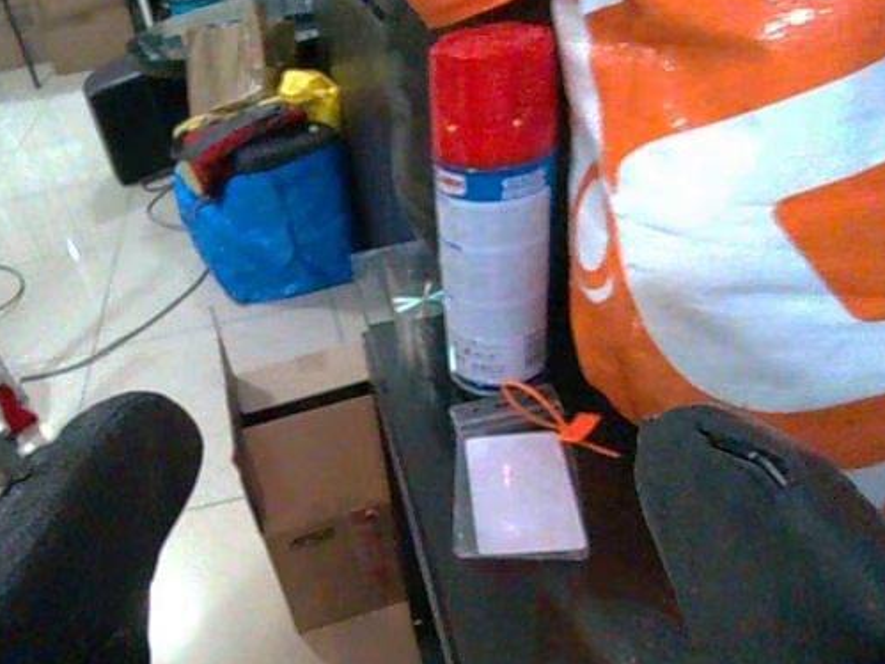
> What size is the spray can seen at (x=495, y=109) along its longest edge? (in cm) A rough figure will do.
About 20 centimeters
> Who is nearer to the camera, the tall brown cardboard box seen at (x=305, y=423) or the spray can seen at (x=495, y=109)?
The spray can
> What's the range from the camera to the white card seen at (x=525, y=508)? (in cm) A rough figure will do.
About 37 centimeters
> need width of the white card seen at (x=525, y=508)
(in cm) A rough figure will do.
About 5 centimeters
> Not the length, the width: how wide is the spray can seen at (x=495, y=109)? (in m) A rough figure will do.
About 0.06 meters
